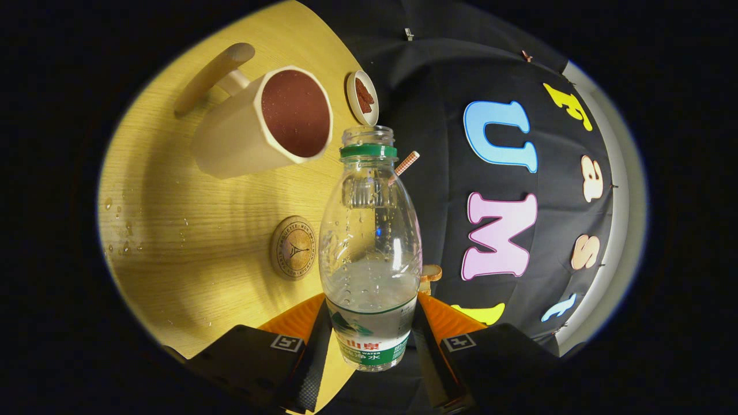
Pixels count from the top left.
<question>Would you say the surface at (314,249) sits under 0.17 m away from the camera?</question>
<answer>No</answer>
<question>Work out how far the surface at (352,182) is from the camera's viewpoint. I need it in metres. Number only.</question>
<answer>0.095</answer>
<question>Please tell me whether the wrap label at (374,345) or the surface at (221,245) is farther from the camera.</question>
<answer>surface at (221,245)</answer>
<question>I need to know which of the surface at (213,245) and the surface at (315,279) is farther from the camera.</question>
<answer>surface at (315,279)</answer>
